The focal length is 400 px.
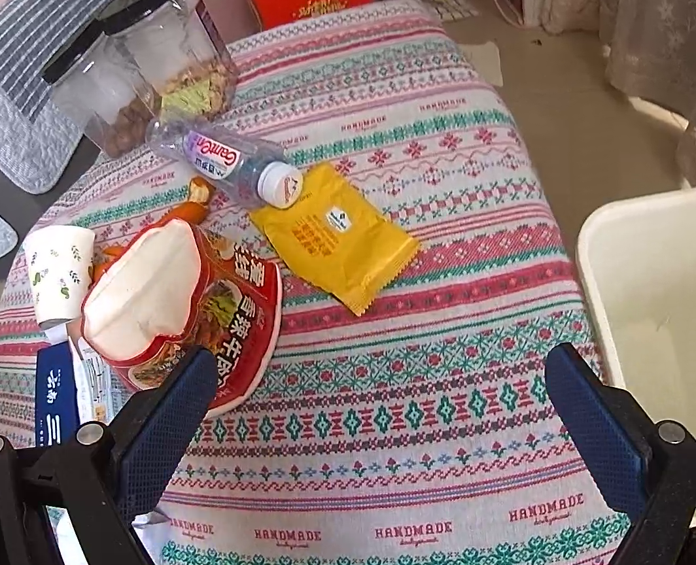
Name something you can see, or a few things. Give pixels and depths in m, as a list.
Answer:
- crushed red noodle cup (186,301): 0.185 m
- yellow wrapper (333,236): 0.272 m
- worktop (383,464): 0.206 m

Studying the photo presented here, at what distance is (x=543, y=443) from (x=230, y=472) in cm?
18.2

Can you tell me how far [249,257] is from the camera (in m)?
0.248

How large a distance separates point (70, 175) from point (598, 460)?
2.662 feet

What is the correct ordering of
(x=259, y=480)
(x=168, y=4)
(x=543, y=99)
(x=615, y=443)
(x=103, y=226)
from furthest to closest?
(x=543, y=99), (x=103, y=226), (x=168, y=4), (x=259, y=480), (x=615, y=443)

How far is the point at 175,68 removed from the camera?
33.7cm

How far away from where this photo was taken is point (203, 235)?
0.678 feet

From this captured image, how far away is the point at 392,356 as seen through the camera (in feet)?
0.767

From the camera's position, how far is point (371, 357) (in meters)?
0.238

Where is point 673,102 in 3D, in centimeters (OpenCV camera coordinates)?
(57.3, -30.4, 48.5)

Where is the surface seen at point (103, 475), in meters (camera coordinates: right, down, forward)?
(-0.049, 0.039, 0.062)

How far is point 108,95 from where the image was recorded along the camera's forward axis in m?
0.351

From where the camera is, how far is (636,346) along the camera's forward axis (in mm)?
372

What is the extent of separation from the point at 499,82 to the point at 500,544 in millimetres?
755

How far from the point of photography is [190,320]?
18.5cm

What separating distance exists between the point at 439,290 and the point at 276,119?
0.746ft

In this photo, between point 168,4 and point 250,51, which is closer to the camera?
point 168,4
